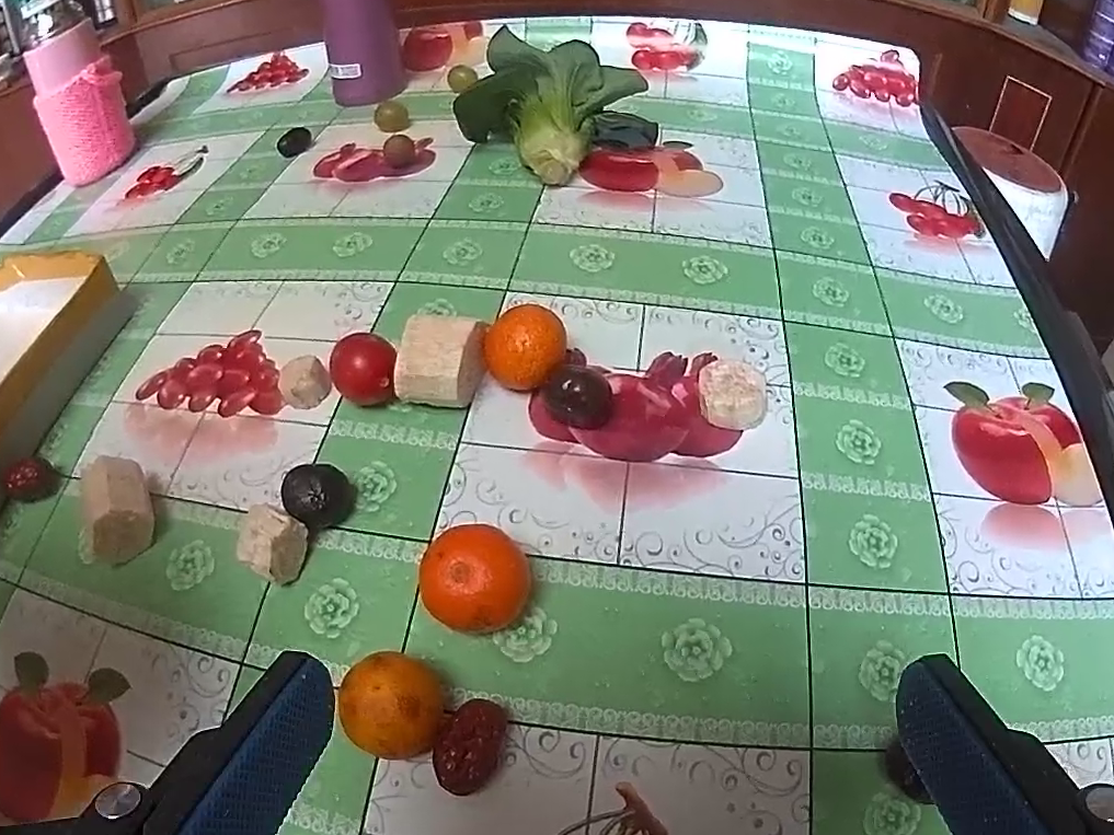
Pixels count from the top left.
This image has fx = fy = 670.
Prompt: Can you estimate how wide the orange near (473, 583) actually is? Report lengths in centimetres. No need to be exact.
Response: ~3 cm

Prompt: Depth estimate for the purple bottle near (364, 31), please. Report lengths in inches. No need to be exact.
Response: ~17 in

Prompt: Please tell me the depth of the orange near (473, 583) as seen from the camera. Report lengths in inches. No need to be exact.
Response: ~8 in

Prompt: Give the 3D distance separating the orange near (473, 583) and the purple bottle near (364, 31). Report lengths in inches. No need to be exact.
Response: ~18 in

